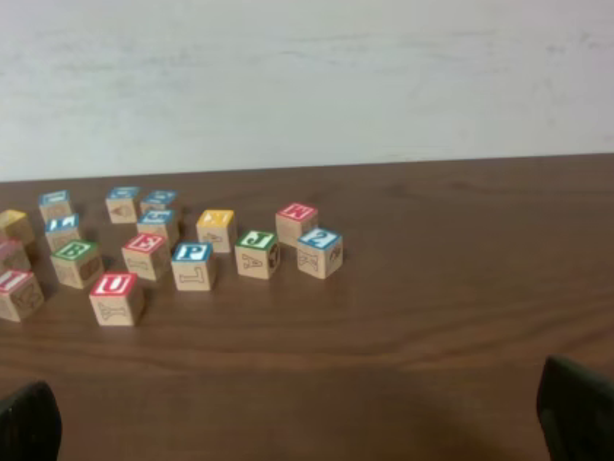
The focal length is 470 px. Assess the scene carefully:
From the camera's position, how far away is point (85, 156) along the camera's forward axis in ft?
2.01

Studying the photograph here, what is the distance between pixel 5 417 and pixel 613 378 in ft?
1.13

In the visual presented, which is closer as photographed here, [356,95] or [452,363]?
[452,363]

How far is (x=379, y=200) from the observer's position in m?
0.53

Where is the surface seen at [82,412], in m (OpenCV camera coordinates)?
(-0.145, 0.117, 0.295)

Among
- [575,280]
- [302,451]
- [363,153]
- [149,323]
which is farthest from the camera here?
[363,153]

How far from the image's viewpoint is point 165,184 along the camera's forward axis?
59.4 centimetres

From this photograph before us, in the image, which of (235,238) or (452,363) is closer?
(452,363)

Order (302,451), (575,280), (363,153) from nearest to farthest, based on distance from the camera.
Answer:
(302,451), (575,280), (363,153)

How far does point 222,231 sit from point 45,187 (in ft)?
1.05

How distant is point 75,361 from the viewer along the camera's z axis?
335 mm

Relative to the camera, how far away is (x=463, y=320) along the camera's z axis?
0.36 metres

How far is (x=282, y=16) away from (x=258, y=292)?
32.3cm

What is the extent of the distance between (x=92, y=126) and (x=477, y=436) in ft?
1.81

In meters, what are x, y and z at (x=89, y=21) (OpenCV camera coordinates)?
(-0.249, -0.239, 0.530)

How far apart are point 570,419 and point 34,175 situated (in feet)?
2.28

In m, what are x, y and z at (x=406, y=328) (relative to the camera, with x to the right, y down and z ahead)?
(0.073, 0.073, 0.354)

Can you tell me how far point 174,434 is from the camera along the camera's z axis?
28.0 centimetres

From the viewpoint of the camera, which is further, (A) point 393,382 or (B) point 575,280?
(B) point 575,280

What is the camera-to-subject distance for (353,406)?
0.967 feet

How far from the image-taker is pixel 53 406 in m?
0.09

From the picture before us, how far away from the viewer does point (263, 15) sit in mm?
532

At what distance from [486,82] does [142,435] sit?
0.53m
